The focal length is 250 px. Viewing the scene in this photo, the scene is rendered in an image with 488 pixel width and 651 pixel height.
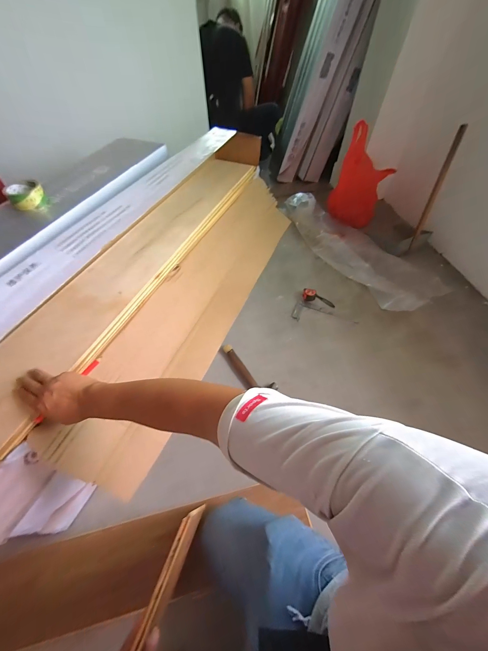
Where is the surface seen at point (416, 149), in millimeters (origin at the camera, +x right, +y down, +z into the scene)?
(972, -987, 1399)

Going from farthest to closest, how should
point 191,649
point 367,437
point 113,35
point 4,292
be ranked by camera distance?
1. point 113,35
2. point 191,649
3. point 4,292
4. point 367,437

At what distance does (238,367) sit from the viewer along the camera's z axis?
1043mm

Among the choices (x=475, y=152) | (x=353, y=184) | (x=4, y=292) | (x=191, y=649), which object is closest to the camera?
(x=4, y=292)

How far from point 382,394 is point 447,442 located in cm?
130.8

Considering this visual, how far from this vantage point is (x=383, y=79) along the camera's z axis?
135.5cm

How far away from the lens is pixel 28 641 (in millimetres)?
754

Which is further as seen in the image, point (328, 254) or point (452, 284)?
point (328, 254)

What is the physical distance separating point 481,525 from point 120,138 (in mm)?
1236

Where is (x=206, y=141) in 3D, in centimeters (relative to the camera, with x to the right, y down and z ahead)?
(-14.3, -69.1, 93.7)

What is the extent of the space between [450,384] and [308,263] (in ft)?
2.93

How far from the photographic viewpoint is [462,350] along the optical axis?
1010 mm

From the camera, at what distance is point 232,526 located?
0.58 metres

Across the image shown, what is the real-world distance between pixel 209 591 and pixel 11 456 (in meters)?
0.57

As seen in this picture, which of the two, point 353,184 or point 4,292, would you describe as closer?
point 4,292

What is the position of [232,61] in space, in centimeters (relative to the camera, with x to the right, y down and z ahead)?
(-6.5, -155.0, 145.9)

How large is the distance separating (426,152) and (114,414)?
1.89 m

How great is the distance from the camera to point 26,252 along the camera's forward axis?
56.6 cm

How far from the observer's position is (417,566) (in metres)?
0.15

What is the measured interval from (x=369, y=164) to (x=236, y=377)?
131.1 cm

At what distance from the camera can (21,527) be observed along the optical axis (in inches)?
24.01

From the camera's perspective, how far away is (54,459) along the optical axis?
1.606ft
